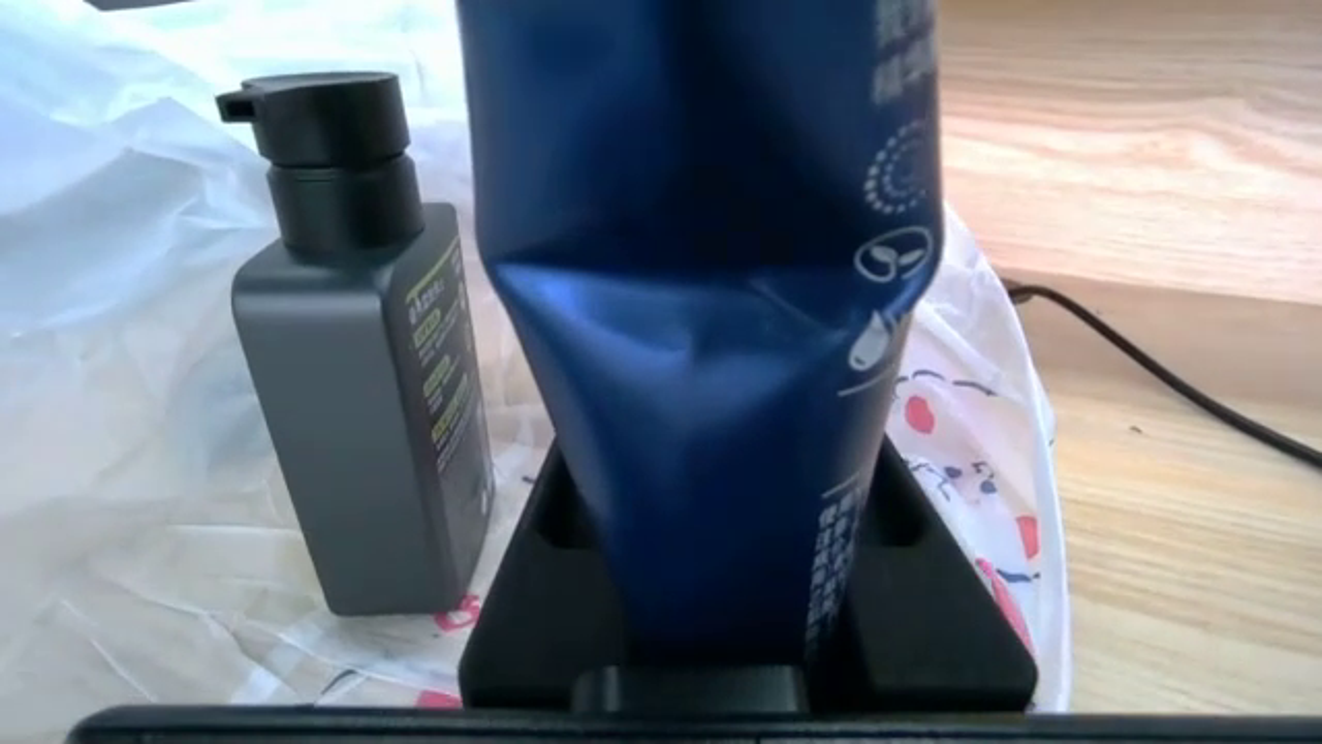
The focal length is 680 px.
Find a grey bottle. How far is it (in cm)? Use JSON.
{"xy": [362, 414], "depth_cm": 14.7}
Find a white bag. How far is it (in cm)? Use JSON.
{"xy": [124, 308], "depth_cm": 19.6}
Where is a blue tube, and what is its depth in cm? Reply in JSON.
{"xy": [703, 308], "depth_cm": 5.2}
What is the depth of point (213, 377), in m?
0.219
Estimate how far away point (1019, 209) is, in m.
0.398
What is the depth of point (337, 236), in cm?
14.4
